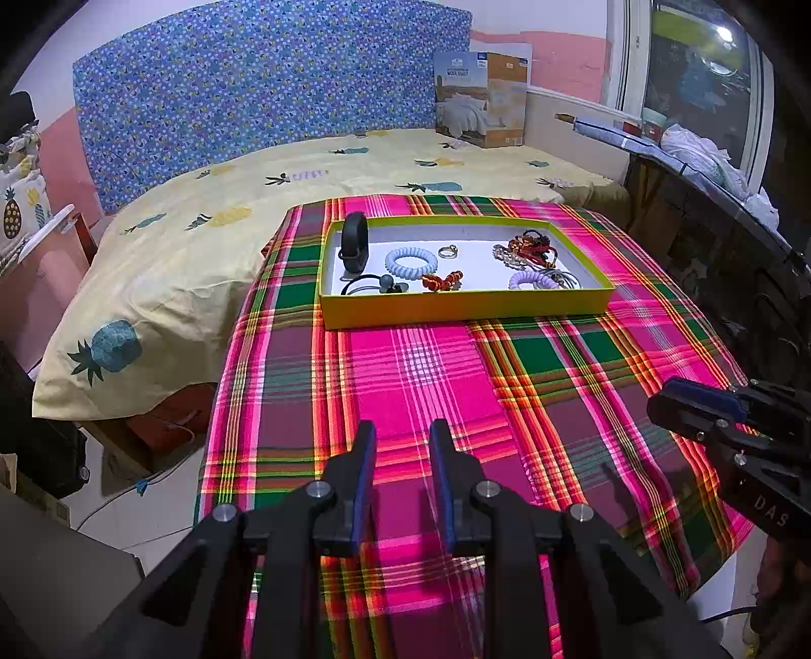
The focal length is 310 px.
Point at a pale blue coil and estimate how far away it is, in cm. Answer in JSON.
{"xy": [401, 270], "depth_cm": 29.8}
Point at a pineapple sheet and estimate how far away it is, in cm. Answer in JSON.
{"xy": [145, 328], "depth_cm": 39.0}
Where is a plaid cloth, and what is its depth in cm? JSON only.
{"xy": [547, 399], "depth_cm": 20.8}
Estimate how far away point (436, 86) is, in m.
1.214
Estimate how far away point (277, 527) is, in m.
0.062
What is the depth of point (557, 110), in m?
1.039
